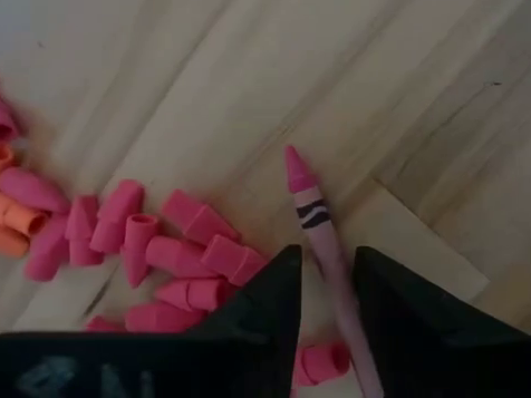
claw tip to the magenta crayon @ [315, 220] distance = 1.8cm
